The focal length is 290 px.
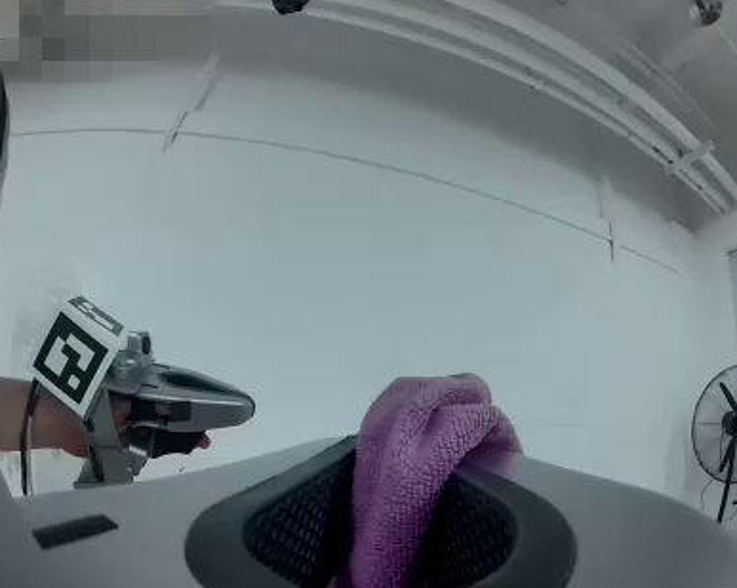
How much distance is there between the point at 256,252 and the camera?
106.9 cm

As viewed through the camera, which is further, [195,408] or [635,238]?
[635,238]

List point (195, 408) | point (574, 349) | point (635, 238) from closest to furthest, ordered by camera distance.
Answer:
point (195, 408)
point (574, 349)
point (635, 238)

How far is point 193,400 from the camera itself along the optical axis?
0.648 ft

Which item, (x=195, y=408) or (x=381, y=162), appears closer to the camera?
(x=195, y=408)

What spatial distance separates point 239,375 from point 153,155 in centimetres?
104.4

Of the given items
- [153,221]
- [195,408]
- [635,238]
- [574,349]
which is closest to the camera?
[195,408]

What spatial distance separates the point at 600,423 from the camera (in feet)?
3.792

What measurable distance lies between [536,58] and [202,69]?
1.677 m

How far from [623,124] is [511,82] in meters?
0.802

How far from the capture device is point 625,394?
3.977ft

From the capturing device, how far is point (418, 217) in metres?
1.208

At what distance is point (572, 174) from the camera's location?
146.6cm

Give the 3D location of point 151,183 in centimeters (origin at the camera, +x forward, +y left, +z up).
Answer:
(105.4, 93.8, 46.5)

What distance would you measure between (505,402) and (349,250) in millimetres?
923

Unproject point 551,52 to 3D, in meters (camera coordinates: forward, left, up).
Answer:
(0.985, -0.861, 1.194)

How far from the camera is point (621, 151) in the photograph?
5.416 feet

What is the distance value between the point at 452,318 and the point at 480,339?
0.159 meters

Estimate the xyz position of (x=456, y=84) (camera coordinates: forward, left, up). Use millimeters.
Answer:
(1451, -501, 1267)

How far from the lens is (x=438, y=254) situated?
3.912ft

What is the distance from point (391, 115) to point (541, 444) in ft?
5.767

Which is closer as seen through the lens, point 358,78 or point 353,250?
point 353,250

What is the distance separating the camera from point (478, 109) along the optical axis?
4.708 feet
